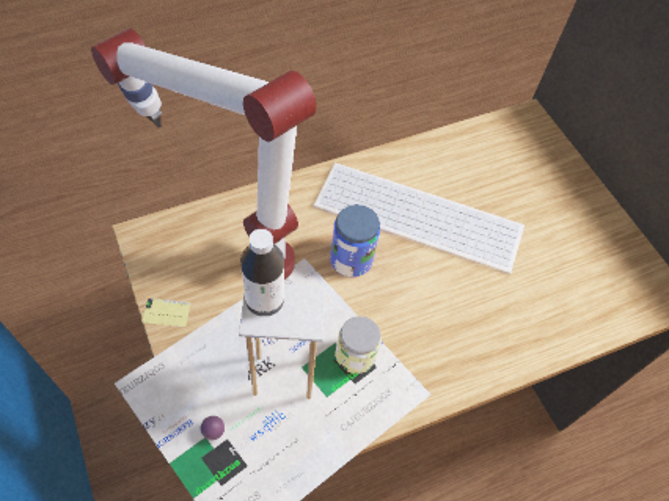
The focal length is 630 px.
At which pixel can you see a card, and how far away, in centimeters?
[167,313], 121.3 centimeters

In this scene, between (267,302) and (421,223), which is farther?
(421,223)

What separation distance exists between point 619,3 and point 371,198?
1.974ft

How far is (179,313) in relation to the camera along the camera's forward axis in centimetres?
121.5

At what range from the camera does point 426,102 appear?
2.690 metres

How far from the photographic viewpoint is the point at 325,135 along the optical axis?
100.62 inches

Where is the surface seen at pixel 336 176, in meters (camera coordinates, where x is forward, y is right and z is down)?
(1.407, 0.005, -0.162)

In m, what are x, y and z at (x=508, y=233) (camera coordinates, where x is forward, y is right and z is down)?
(1.352, 0.365, -0.035)

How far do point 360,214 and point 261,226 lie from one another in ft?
0.649

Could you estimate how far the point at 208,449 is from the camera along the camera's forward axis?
107.4 centimetres

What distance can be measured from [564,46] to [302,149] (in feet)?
4.025

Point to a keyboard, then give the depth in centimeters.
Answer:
(424, 219), 135.9 centimeters

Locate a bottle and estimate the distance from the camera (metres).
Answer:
(263, 275), 0.830 metres

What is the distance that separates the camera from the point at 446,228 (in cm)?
134.9

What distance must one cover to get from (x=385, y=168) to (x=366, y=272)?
0.284 meters

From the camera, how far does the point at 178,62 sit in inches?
39.53

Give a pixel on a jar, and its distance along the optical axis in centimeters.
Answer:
[358,344], 109.9 centimeters

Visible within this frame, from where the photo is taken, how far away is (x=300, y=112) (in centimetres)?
88.2

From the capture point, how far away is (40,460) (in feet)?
4.432

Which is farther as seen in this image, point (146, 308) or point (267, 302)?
point (146, 308)
